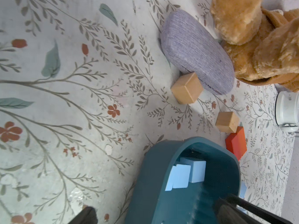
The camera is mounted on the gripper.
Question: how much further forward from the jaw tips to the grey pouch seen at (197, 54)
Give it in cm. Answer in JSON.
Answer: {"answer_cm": 15.1}

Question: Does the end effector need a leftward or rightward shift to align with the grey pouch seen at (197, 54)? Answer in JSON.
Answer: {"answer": "right"}

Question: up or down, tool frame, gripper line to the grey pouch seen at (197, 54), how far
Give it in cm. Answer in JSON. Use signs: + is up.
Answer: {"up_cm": 8.4}

